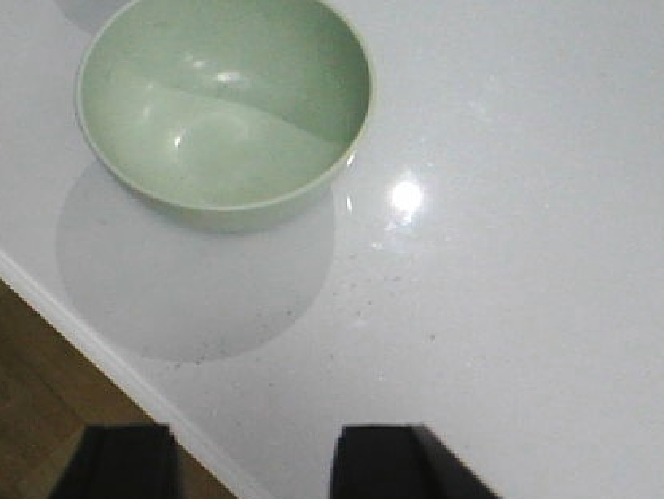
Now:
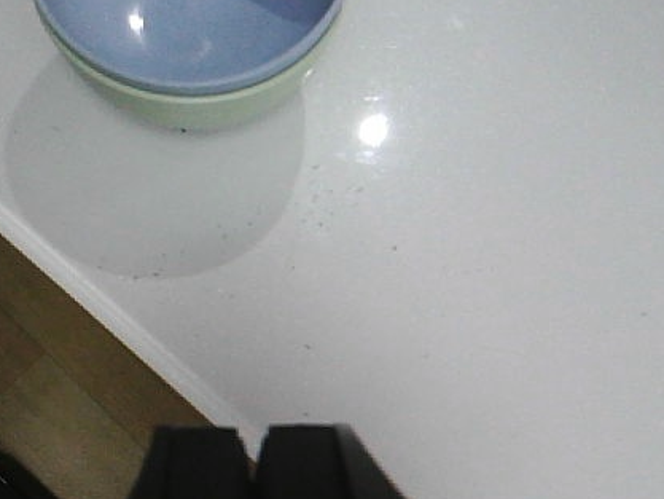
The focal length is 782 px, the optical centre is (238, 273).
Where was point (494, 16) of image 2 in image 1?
[523, 109]
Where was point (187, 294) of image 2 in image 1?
[227, 382]
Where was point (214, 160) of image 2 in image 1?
[253, 250]
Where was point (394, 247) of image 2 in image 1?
[430, 336]
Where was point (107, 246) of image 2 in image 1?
[150, 335]
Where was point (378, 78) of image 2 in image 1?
[411, 170]
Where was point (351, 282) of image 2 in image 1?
[388, 371]
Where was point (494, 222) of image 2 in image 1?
[530, 311]
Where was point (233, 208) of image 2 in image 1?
[271, 297]
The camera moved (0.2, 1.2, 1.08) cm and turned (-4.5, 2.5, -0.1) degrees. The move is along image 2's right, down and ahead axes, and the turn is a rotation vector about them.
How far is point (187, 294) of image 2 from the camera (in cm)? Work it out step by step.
Same point in image 1: (227, 382)
Lens distortion: small
With the camera's turn undone = (227, 382) rotated by (4.5, -2.5, 0.1) degrees = (193, 320)
Shift in y = 320 − 294 = 26 px
Pixels from centre = 320 − 273 = 47 px
Depth = (focal length × move down − pixels from centre × move ahead) ÷ shift = (782 × 1.2 − 47 × 1.08) ÷ 26 = (938.4 − 50.76) ÷ 26 = 887.64 ÷ 26 = 34.1 cm
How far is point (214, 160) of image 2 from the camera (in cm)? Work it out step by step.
Same point in image 1: (253, 250)
Lens distortion: small
With the camera's turn undone = (253, 250) rotated by (4.5, -2.5, 0.1) degrees = (219, 188)
Shift in y = 188 − 160 = 28 px
Pixels from centre = 188 − 273 = -85 px
Depth = (focal length × move down − pixels from centre × move ahead) ÷ shift = (782 × 1.2 − (-85) × 1.08) ÷ 28 = (938.4 − (-91.8)) ÷ 28 = 1030.2 ÷ 28 = 36.8 cm
